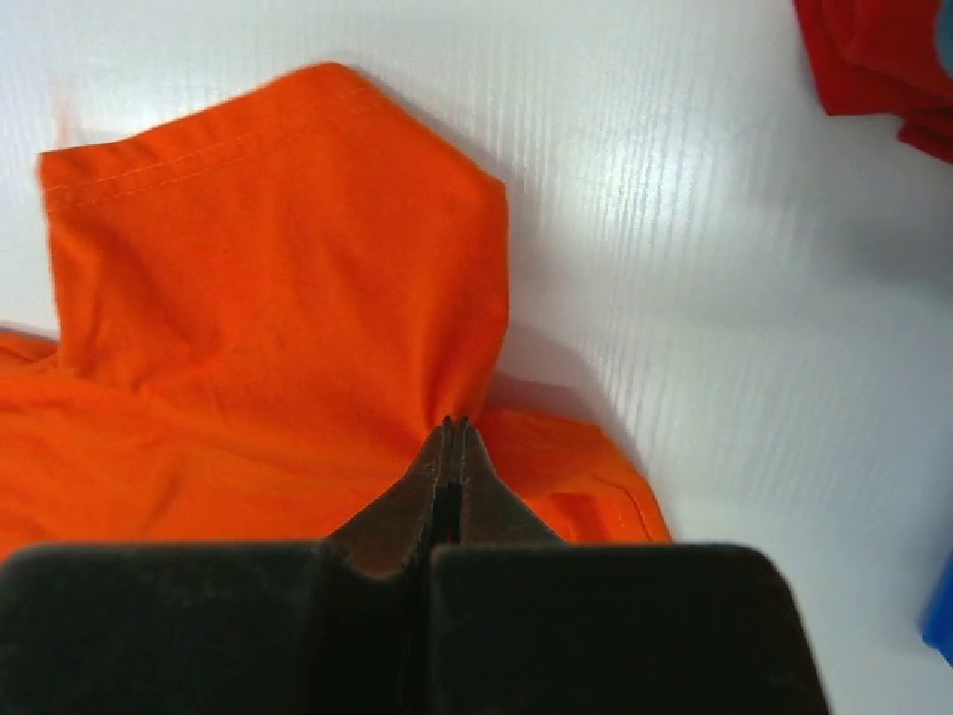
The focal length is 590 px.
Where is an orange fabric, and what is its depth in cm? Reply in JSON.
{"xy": [279, 261], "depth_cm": 19.8}
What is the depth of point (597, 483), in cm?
21.7
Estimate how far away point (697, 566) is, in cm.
3.3
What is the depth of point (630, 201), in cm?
19.3
